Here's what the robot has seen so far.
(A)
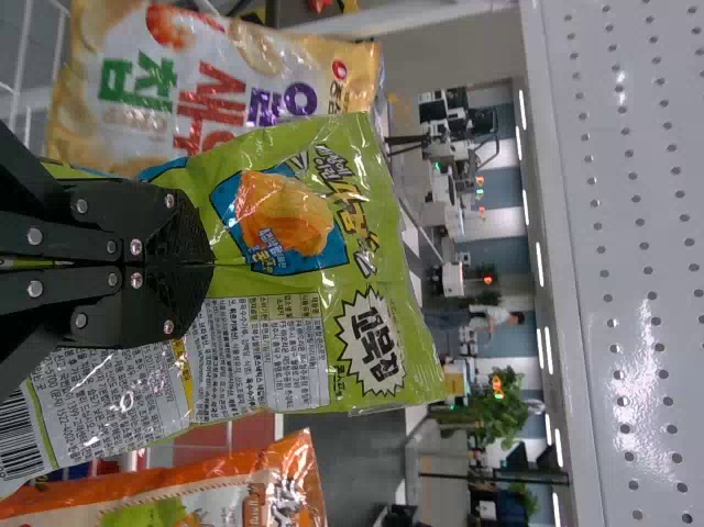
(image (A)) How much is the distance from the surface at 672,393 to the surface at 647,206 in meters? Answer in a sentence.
The surface at 672,393 and the surface at 647,206 sit about 0.117 m from each other.
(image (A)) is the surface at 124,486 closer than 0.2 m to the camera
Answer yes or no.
no
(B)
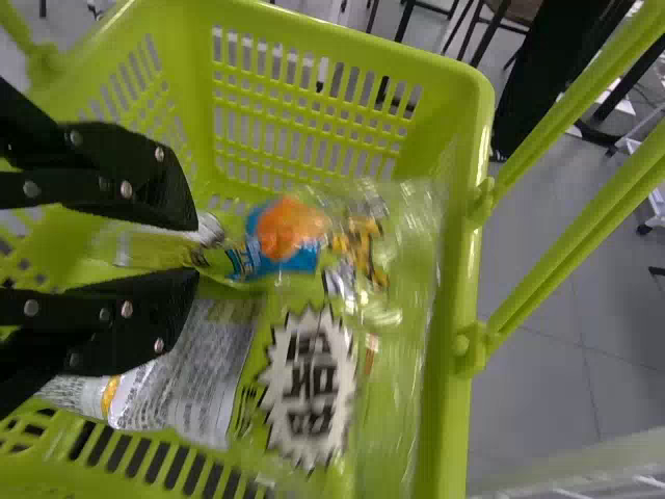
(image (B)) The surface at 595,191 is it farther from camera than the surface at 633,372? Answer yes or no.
yes
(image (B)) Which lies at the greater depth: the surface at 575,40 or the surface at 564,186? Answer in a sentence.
Seen from the camera, of the surface at 575,40 and the surface at 564,186 the further one is the surface at 564,186.
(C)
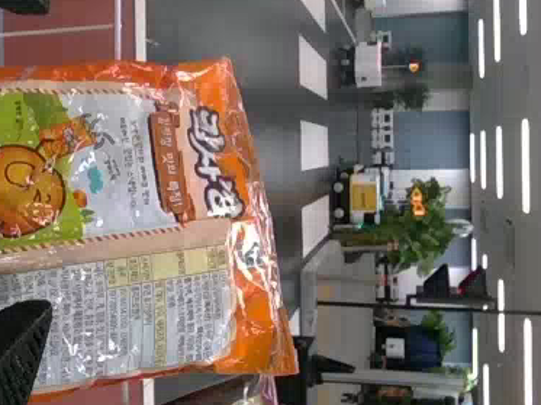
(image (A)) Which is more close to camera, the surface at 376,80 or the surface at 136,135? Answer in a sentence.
Looking at the surface at 376,80 and the surface at 136,135, what sits nearer the lens is the surface at 136,135.
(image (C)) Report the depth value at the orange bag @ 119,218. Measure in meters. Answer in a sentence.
The distance from the camera to the orange bag @ 119,218 comes out to 0.243 m.
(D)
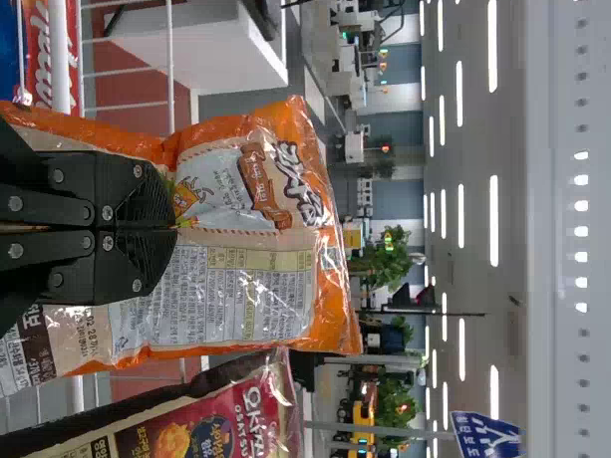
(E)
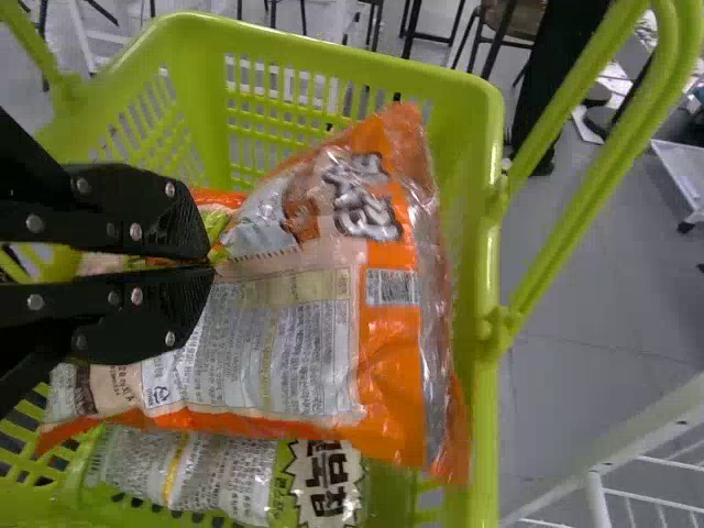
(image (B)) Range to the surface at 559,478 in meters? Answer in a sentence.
Looking through the camera, the surface at 559,478 is about 0.265 m away.
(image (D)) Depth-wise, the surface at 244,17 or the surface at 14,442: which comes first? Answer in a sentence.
Between the surface at 14,442 and the surface at 244,17, the nearer to the camera turns out to be the surface at 14,442.
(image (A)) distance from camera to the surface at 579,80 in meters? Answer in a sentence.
Looking through the camera, the surface at 579,80 is about 0.306 m away.
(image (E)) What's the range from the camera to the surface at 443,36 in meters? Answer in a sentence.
The surface at 443,36 appears at a camera distance of 2.568 m.
